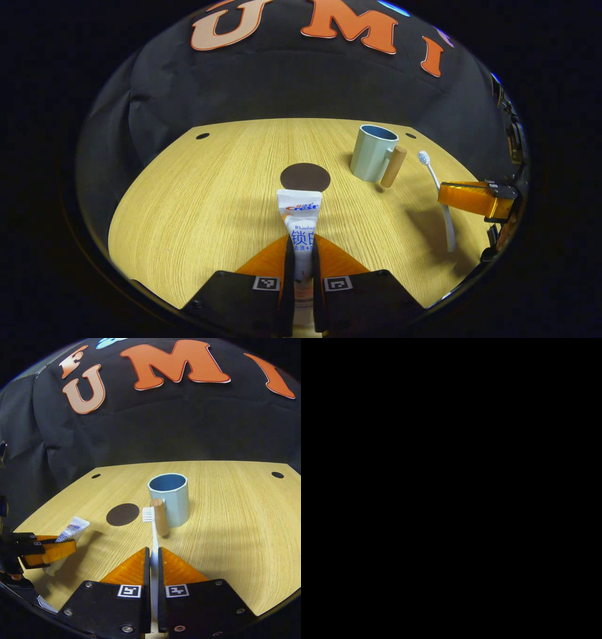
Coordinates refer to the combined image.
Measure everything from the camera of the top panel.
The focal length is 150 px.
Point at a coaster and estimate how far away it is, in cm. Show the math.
Position in the image: (305, 177)
Edge pixels: (281, 175), (330, 178)
Size in the image = √((330 − 281)² + (178 − 175)²) = 49 px
Actual size ≈ 8.9 cm
Depth = focal length × actual size ÷ size in the image = 150 × 8.9 ÷ 49 = 27.2 cm
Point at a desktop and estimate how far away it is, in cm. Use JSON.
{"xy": [197, 207], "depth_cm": 19.9}
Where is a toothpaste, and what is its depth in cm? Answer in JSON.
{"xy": [300, 218], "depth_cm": 13.7}
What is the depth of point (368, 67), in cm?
35.7
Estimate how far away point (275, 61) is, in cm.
33.6
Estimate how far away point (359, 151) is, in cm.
24.5
